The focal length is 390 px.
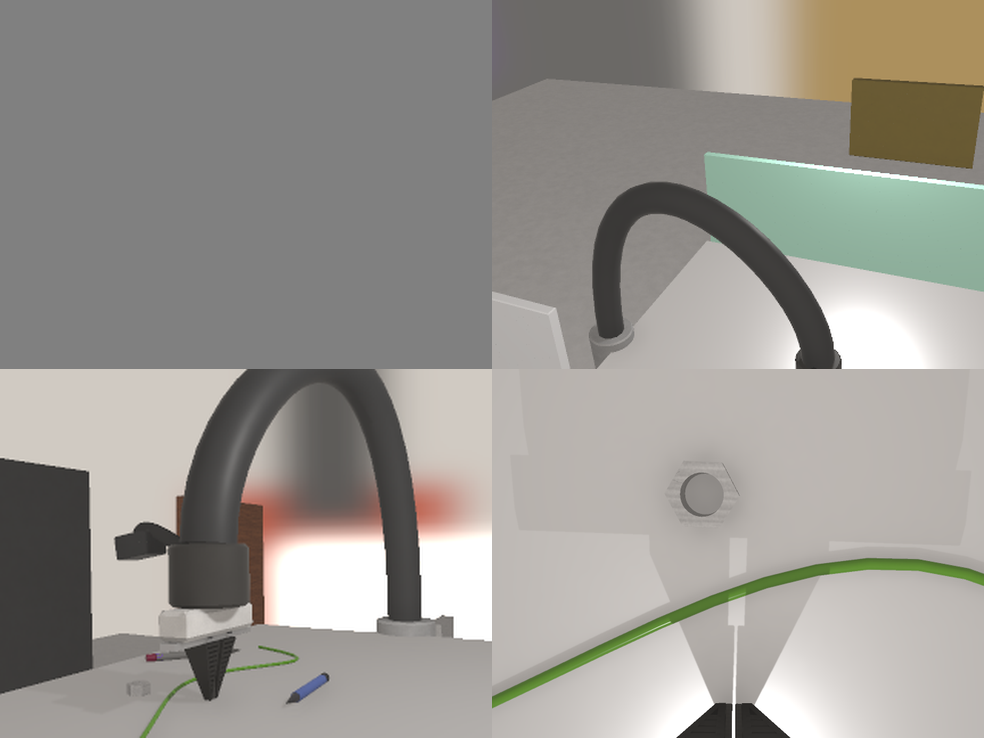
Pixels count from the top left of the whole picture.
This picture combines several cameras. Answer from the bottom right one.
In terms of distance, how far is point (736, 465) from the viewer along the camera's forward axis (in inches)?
4.84

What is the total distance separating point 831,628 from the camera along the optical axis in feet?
0.432

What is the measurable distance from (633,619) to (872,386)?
0.107 m

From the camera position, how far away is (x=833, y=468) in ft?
0.403

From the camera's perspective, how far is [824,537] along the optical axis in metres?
0.126

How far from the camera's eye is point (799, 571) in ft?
0.410

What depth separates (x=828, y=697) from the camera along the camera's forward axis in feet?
0.446

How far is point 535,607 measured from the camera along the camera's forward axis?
13.2 cm

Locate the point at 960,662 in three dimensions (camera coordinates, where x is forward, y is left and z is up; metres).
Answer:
(0.133, -0.076, -0.037)

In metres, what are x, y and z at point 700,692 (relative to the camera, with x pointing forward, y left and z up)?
(0.136, 0.013, -0.049)

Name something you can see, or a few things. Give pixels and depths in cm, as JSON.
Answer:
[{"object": "nut", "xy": [680, 498], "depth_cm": 11.5}]

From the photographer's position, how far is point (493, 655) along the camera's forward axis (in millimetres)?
135

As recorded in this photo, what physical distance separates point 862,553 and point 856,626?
0.025 m
